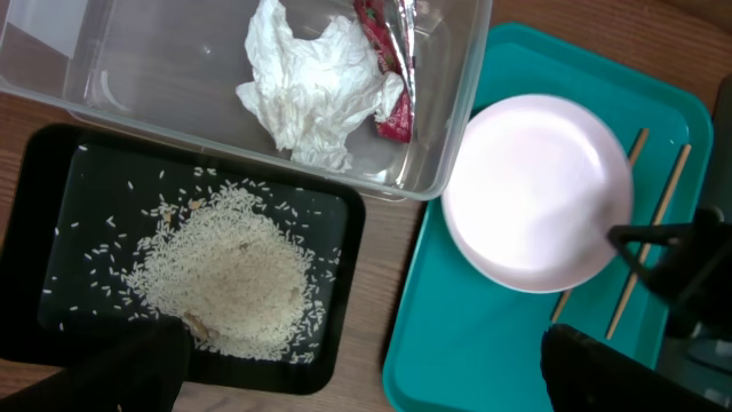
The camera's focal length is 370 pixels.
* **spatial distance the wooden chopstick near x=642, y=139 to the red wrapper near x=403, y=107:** 0.297 metres
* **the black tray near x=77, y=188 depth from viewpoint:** 0.321 metres
